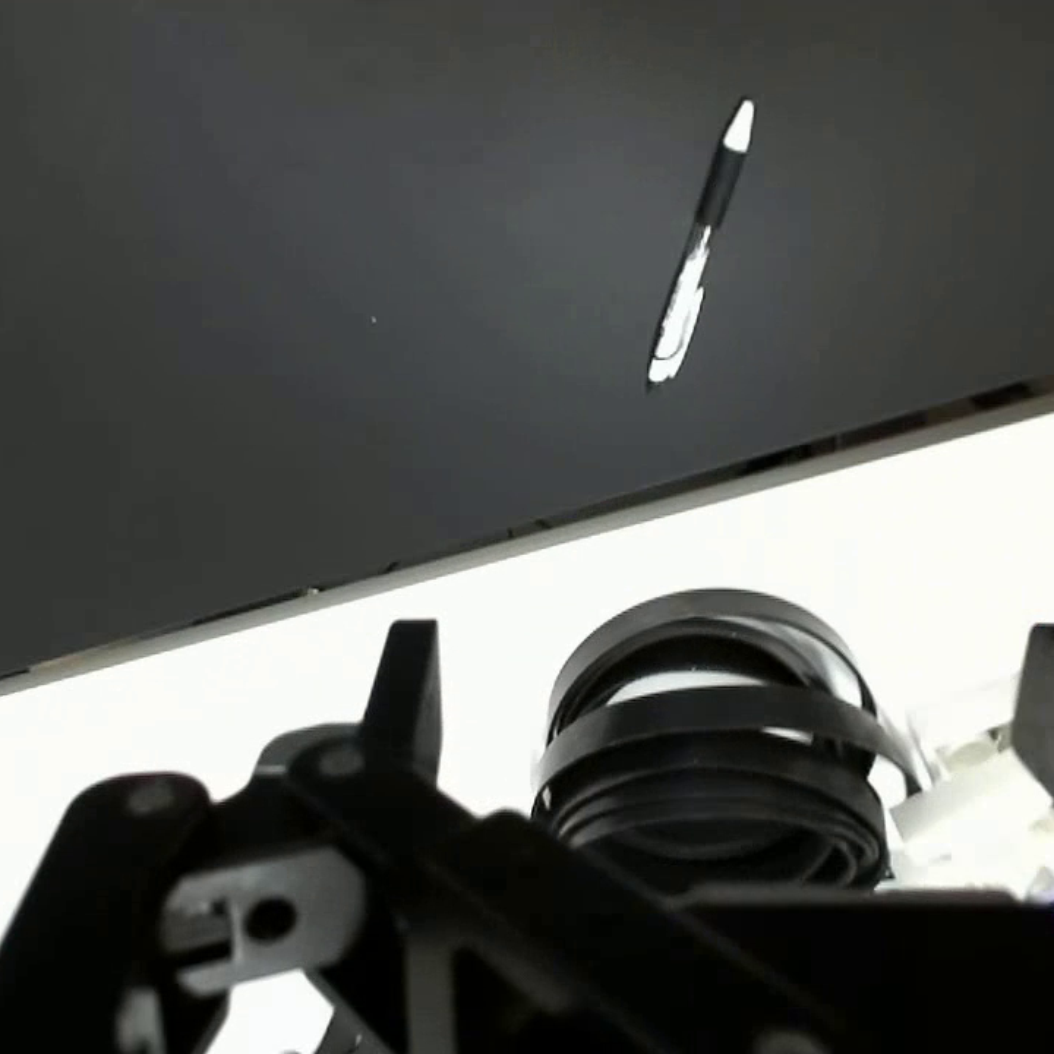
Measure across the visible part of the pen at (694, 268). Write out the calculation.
Physical size: about 13.6 cm
Edges: (658, 386), (747, 96)
Size in the image = sqrt((747 - 658)^2 + (386 - 96)^2) = 303 px
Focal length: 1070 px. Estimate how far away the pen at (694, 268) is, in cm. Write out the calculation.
Depth = focal length * physical size / size in the image = 1070 * 13.6 / 303 = 48.0 cm
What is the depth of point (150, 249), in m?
0.490
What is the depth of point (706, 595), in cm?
60.6
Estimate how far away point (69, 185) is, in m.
0.475
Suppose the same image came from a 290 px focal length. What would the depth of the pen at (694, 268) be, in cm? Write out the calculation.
Depth = focal length * physical size / size in the image = 290 * 13.6 / 303 = 13.0 cm
